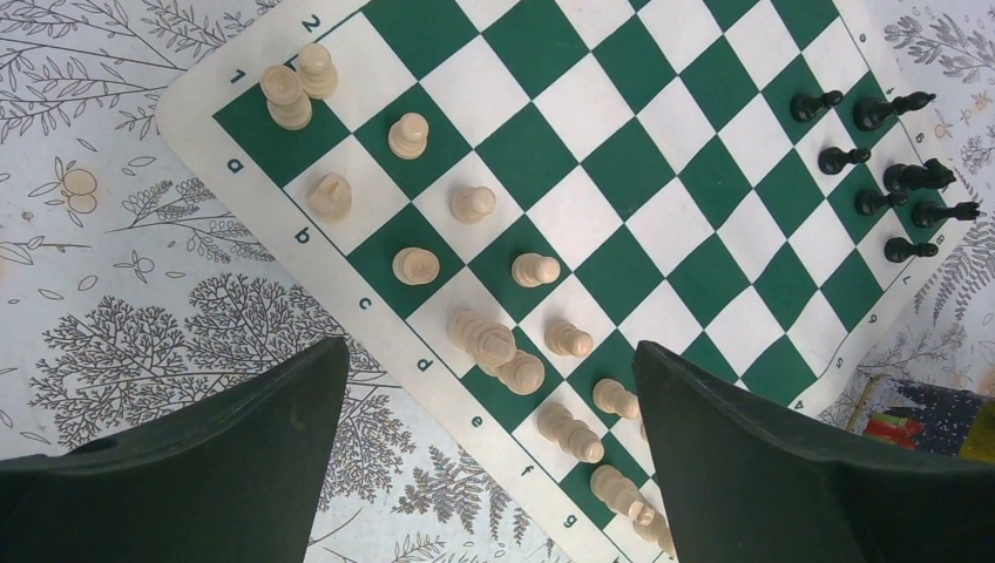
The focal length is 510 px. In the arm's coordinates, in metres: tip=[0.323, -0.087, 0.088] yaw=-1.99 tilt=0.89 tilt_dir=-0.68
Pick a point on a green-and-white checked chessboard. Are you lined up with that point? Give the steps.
Green-and-white checked chessboard: pixel (602, 104)
Where the gripper would land if it went straight down: (440, 325)
Gap right in the picture ~ 0.078 m
Gap up in the picture ~ 0.105 m
Picture right, in the arm's axes = (cos(yaw), sin(yaw)) = (cos(-1.99), sin(-1.99)) = (-0.407, -0.913)
Picture up, in the arm's axes = (-sin(yaw), cos(yaw)) = (0.913, -0.407)
Move = gap right * picture right + gap up * picture up = 0.078 * (-0.407, -0.913) + 0.105 * (0.913, -0.407) = (0.064, -0.114) m
Target = tip + move = (0.323, -0.087) + (0.064, -0.114) = (0.387, -0.201) m
Length of the move = sqrt(0.064**2 + (-0.114)**2) = 0.131 m
Lined up (within 0.02 m)? 0.131 >= 0.02, so no
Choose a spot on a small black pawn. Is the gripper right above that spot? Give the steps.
Small black pawn: pixel (834, 158)
Where the gripper would land if it went straight down: (440, 325)
Gap right in the picture ~ 0.222 m
Gap up in the picture ~ 0.088 m
Picture right, in the arm's axes = (cos(yaw), sin(yaw)) = (cos(-1.99), sin(-1.99)) = (-0.407, -0.913)
Picture up, in the arm's axes = (-sin(yaw), cos(yaw)) = (0.913, -0.407)
Move = gap right * picture right + gap up * picture up = 0.222 * (-0.407, -0.913) + 0.088 * (0.913, -0.407) = (-0.010, -0.239) m
Target = tip + move = (0.323, -0.087) + (-0.010, -0.239) = (0.313, -0.326) m
Length of the move = sqrt((-0.010)**2 + (-0.239)**2) = 0.239 m
Lined up (within 0.02 m)? 0.239 >= 0.02, so no
